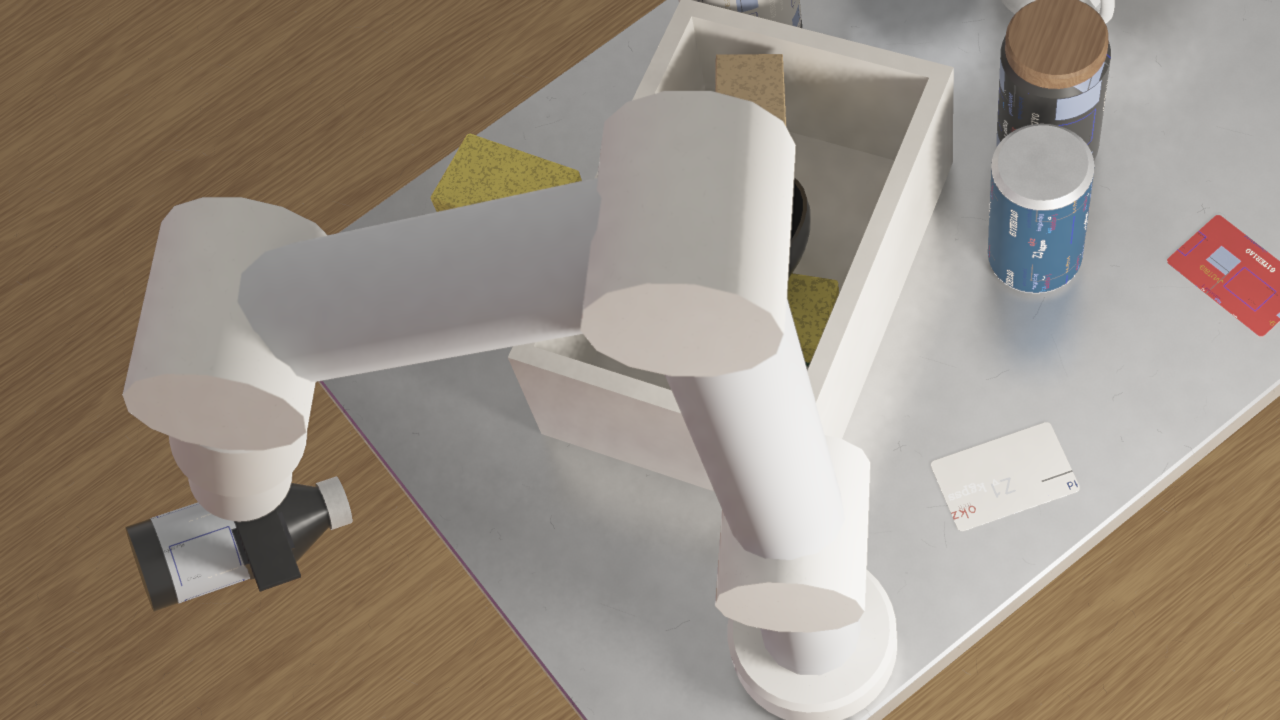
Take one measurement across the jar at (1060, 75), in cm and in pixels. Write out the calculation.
Real size ≈ 7.1 cm
Edges: (1000, 68), (1107, 82)
Apparent size = sqrt((1107 - 1000)^2 + (82 - 68)^2) = 108 px
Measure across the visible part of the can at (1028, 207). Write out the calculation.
Real size ≈ 6.3 cm
Edges: (990, 206), (1088, 211)
Apparent size = sqrt((1088 - 990)^2 + (211 - 206)^2) = 98 px
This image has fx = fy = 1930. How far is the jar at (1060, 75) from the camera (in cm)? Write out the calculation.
Distance = focal length * real size / apparent size = 1930 * 7.1 / 108 = 126.9 cm
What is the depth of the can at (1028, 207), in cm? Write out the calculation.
Distance = focal length * real size / apparent size = 1930 * 6.3 / 98 = 124.1 cm
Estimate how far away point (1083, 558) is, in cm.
205.0
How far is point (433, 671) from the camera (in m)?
2.09
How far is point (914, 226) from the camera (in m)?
1.34
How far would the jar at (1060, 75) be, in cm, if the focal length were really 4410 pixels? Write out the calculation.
Distance = focal length * real size / apparent size = 4410 * 7.1 / 108 = 289.9 cm
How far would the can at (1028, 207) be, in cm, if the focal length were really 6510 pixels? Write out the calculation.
Distance = focal length * real size / apparent size = 6510 * 6.3 / 98 = 418.5 cm
